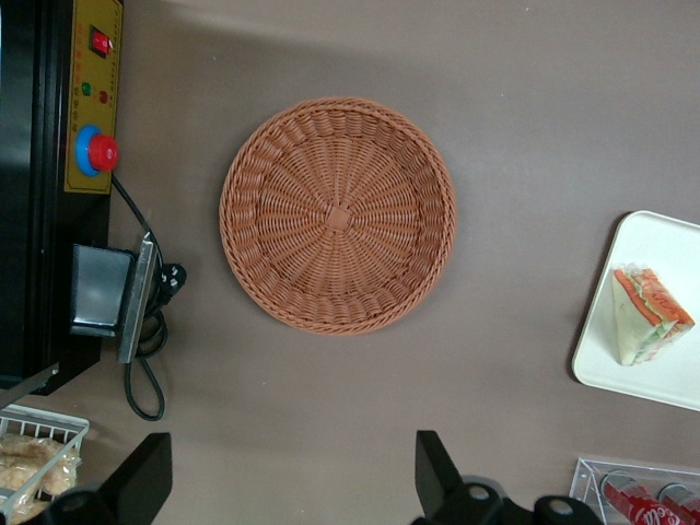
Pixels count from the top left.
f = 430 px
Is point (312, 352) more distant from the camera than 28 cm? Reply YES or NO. YES
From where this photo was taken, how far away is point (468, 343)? approx. 61.2 cm
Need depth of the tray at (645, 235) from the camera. approx. 60.2 cm
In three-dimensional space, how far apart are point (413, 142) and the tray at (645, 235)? approx. 37.0 cm
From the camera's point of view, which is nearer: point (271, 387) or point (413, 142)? point (413, 142)
